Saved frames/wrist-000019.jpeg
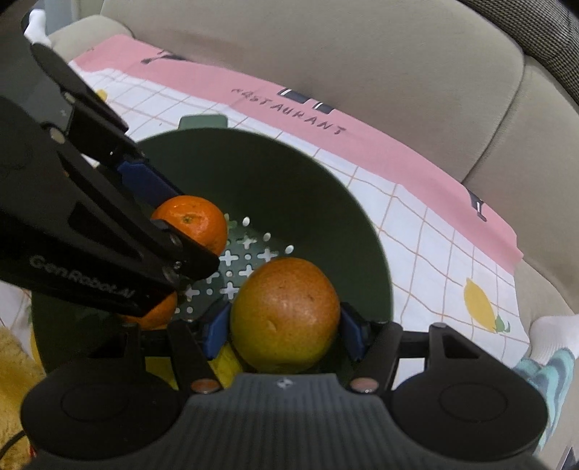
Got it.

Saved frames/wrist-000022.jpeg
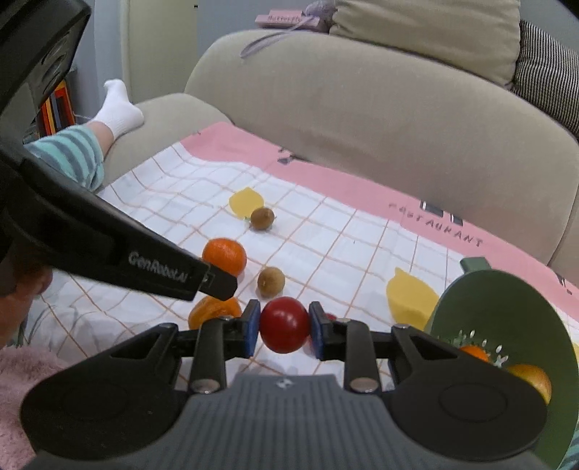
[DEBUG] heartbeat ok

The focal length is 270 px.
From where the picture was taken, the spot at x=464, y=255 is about 32 cm away.
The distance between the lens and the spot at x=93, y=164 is 30 cm.
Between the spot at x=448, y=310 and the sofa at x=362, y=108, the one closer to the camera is the spot at x=448, y=310.
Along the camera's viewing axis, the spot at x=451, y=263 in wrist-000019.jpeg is 26 cm out.
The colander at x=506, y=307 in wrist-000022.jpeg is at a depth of 19 cm.
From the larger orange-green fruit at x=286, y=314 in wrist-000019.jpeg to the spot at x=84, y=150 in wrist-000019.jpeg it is 13 cm.
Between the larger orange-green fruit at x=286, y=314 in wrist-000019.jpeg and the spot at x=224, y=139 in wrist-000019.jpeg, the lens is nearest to the larger orange-green fruit at x=286, y=314 in wrist-000019.jpeg.
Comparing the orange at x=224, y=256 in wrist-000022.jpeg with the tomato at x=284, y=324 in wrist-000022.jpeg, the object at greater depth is the orange.
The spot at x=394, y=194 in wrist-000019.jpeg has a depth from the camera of 28 cm.
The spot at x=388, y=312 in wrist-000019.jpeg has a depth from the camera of 13 cm.
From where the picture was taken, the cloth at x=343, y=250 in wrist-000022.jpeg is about 31 cm away.
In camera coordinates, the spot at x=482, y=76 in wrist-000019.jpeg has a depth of 26 cm.
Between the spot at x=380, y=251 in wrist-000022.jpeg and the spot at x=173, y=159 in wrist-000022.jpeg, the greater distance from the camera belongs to the spot at x=173, y=159 in wrist-000022.jpeg.
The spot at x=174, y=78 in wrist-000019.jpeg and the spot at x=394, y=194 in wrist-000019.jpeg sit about 35 cm from each other.
